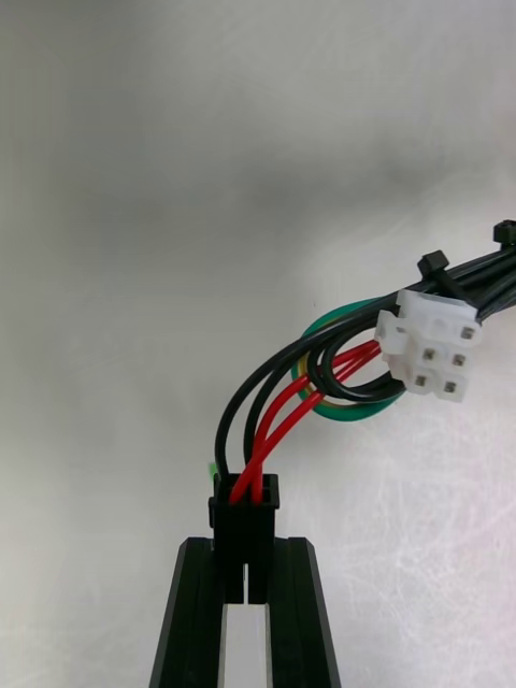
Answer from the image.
[INFO] lens-to-pixel (x=131, y=295) distance: 0.13 m
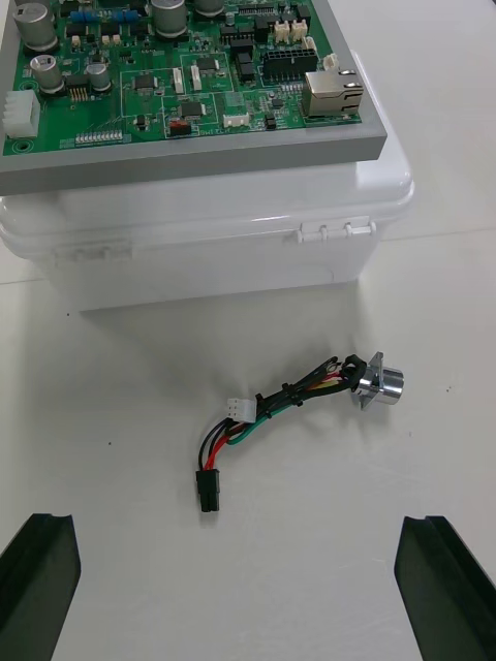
[INFO] lens-to-pixel (x=32, y=126) distance: 0.19 m
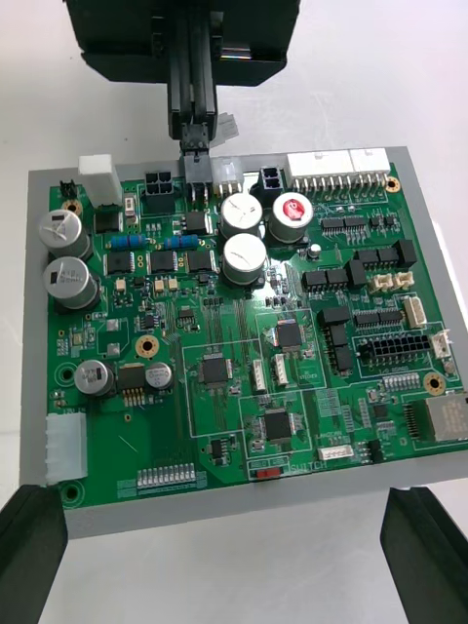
[INFO] lens-to-plug near (x=195, y=135) distance: 0.18 m
